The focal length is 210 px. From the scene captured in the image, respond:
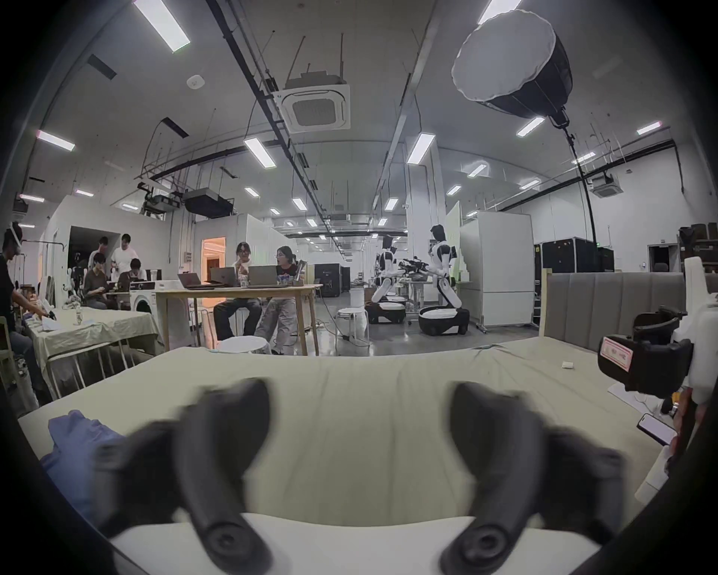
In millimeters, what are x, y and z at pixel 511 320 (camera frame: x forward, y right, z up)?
(2663, 2291, -483)

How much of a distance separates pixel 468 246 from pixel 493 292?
35.86 inches

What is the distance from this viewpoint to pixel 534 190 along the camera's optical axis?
17.189ft

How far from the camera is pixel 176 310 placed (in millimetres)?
1814

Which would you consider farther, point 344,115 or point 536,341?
point 344,115

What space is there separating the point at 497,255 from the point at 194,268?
27.998 ft

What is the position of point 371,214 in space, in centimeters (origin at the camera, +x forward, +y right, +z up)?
(850.5, 49.1, 307.4)

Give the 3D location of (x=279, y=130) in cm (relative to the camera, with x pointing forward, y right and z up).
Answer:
(306.8, -149.4, 291.9)

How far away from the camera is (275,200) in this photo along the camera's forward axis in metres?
8.31

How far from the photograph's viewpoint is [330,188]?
332.90 inches

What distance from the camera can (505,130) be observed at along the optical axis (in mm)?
4002

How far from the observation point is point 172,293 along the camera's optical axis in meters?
1.50

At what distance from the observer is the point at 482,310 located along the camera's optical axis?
274.4 cm

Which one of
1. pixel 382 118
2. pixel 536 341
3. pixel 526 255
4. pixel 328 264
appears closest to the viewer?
pixel 536 341

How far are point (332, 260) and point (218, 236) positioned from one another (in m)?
4.58

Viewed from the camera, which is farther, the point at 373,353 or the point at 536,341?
the point at 373,353

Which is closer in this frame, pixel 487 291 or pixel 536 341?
pixel 536 341

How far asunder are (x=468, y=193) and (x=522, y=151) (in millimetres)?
3165

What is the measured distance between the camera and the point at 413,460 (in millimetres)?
298

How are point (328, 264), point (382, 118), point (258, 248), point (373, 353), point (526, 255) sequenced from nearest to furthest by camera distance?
point (373, 353)
point (526, 255)
point (382, 118)
point (258, 248)
point (328, 264)

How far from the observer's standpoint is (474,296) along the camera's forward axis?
302.0 centimetres

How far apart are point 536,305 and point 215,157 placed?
699.4 centimetres

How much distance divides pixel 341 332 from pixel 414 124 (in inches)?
218.97
